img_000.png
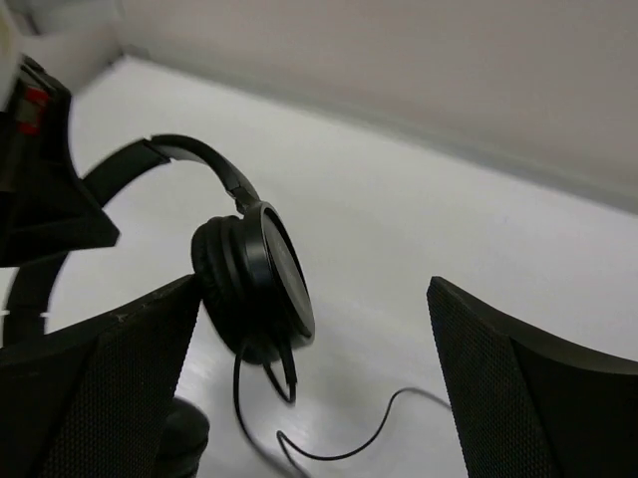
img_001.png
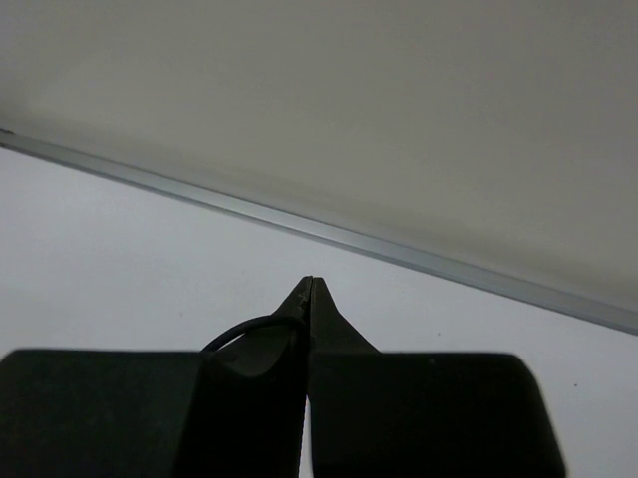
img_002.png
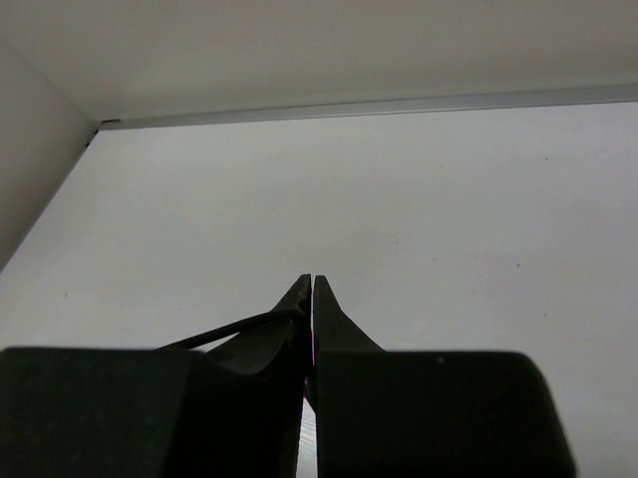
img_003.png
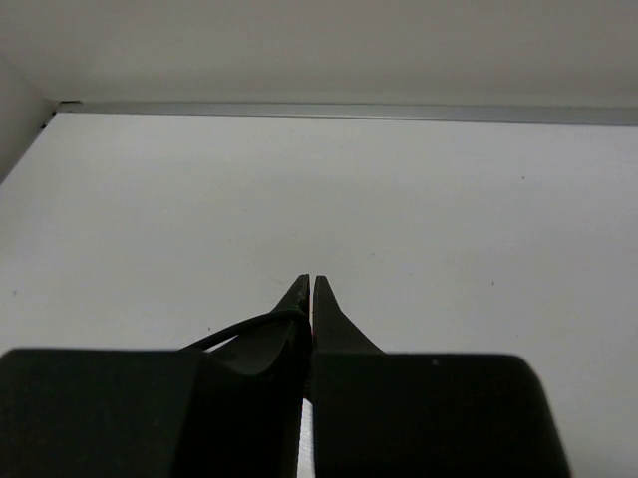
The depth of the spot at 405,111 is 44.5cm.
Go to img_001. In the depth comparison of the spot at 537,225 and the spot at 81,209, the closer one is the spot at 537,225.
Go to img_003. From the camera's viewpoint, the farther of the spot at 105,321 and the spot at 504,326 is the spot at 105,321.
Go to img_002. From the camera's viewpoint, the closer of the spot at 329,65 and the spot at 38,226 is the spot at 329,65.
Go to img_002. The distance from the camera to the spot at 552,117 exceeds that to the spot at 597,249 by 7.7cm.
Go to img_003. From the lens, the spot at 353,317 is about 33.5cm away.
